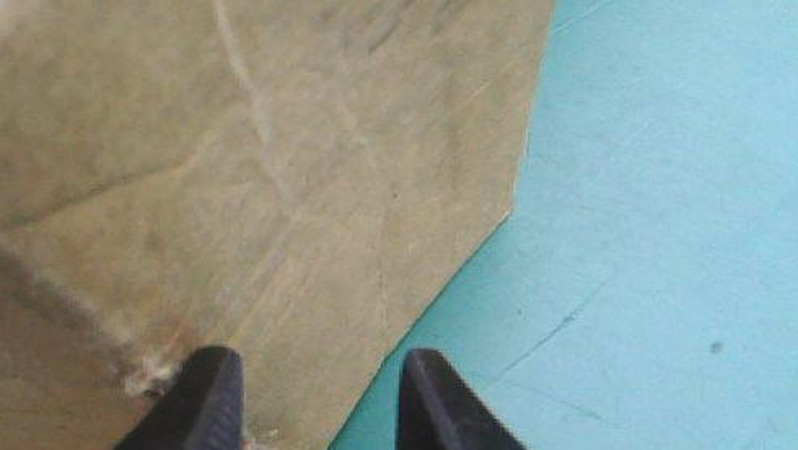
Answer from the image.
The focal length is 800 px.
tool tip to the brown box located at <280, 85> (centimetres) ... 5.1
